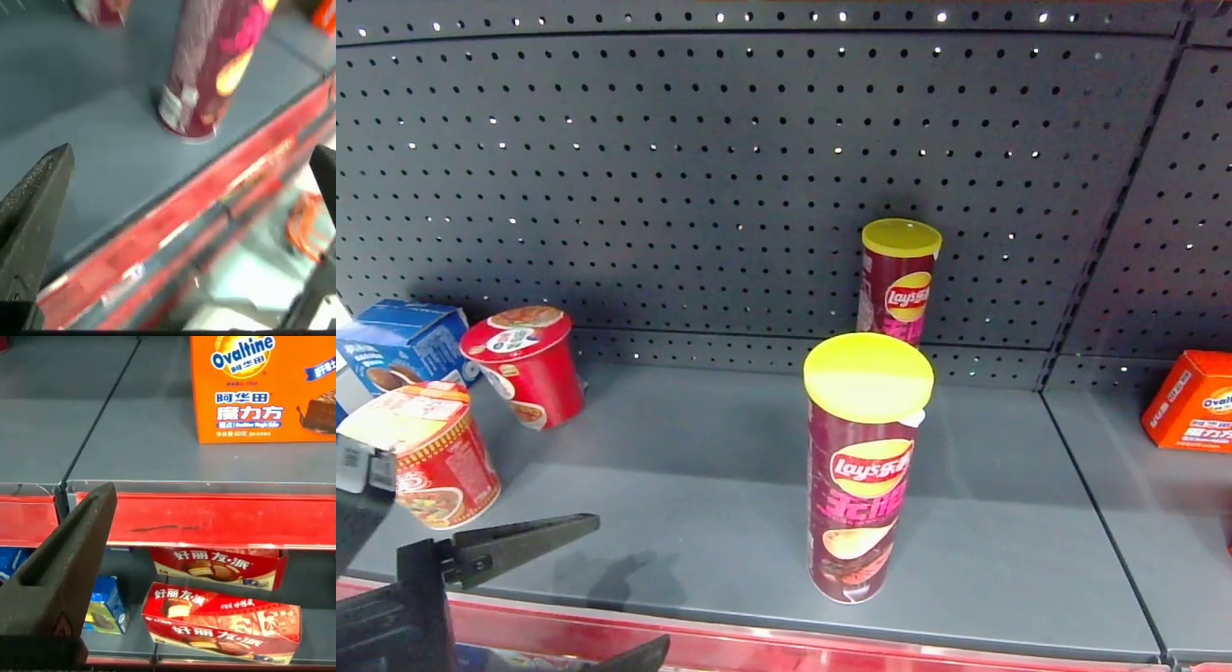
[request] Am I right that the orange box at <328, 387> is closer to the camera than the surface at <189, 564>, or not? (yes/no)
[reply] Yes.
[request] How far is the surface at <136, 639> from where the picture was taken, in inches? Tell me briefly.
[reply] The surface at <136, 639> sits about 22.9 in away.
[request] Which of the two, the surface at <5, 436> or the surface at <36, 394>, is further from the camera? Tell me briefly.
[reply] The surface at <36, 394> is the farther one.
[request] Between the surface at <116, 463> and the surface at <260, 585>, which is nearer the lens? Tell me briefly.
[reply] The surface at <116, 463> sits closer.
[request] How far is the orange box at <328, 387> located from the surface at <260, 585>, in inches? Tell me briefly.
[reply] It's about 18.1 in.
[request] how far away is the surface at <72, 403> from the camera in this shot
Measure in inches. Tell me briefly.
[reply] It's 12.6 in away.
